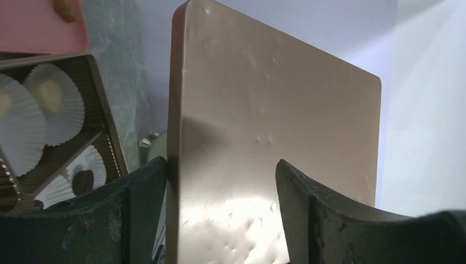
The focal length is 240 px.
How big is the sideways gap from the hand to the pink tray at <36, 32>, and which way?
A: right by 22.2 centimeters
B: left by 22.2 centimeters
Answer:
B
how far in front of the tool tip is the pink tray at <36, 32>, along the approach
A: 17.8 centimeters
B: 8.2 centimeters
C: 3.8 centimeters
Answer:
A
